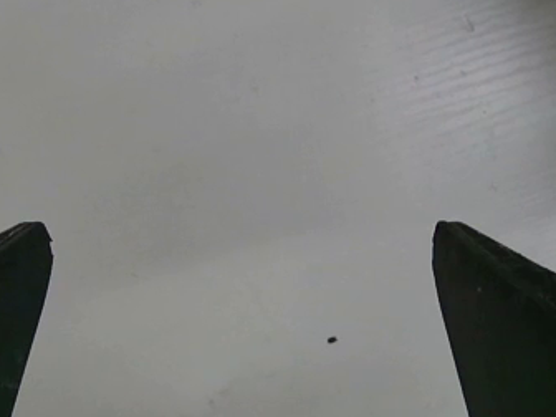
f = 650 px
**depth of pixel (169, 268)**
about 12.5 inches

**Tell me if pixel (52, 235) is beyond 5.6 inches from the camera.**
yes

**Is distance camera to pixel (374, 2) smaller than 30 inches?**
yes

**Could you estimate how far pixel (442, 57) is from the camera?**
about 11.6 inches

